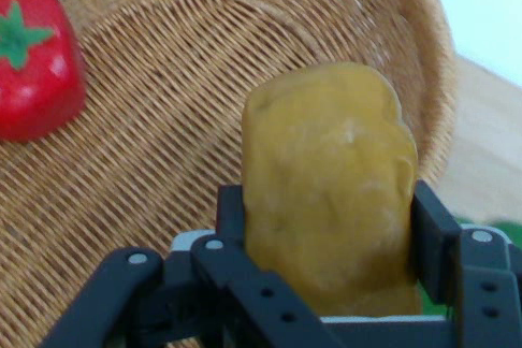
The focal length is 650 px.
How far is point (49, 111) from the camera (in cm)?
35.0
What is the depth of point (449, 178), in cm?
35.5
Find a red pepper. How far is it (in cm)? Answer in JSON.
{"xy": [13, 62], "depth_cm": 34.0}
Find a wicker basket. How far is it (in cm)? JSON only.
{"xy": [143, 164], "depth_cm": 36.8}
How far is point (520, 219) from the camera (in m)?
0.343
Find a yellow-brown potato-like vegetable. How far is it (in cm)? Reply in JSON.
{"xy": [330, 180], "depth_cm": 16.1}
